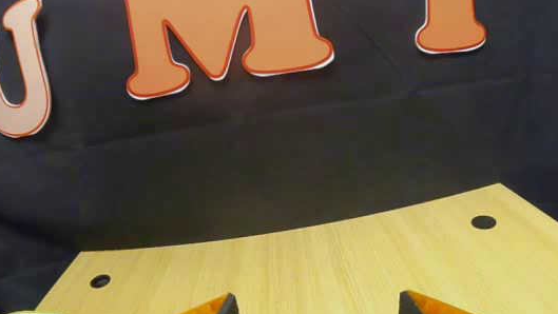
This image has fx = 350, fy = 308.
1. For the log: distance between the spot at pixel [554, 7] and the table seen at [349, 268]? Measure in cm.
Straight-line distance, the spot at pixel [554, 7] to the table seen at [349, 268]: 75.4 cm.
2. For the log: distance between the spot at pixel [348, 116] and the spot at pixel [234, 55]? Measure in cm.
Straight-line distance, the spot at pixel [348, 116] to the spot at pixel [234, 55]: 23.3 cm.
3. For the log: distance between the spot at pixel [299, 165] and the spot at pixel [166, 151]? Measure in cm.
Straight-line distance, the spot at pixel [299, 165] to the spot at pixel [166, 151]: 25.0 cm.
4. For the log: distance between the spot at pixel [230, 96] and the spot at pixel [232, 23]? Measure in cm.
Straight-line distance, the spot at pixel [230, 96] to the spot at pixel [232, 23]: 13.9 cm.
